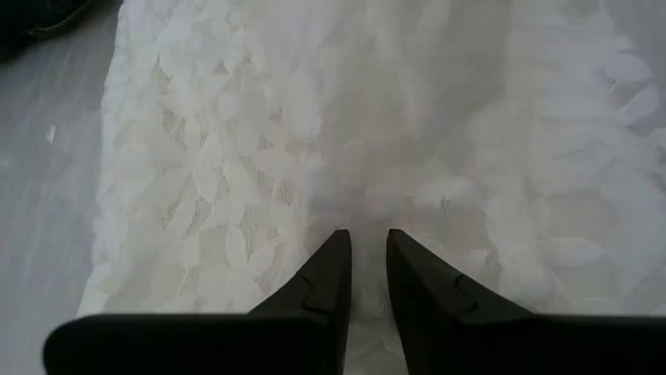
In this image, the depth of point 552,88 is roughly 12.3 cm.
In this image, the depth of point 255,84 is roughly 14.9 cm.
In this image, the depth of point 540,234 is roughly 10.7 cm.
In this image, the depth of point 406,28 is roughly 14.2 cm.
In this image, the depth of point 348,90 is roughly 13.9 cm.
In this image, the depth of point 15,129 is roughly 20.0 cm.
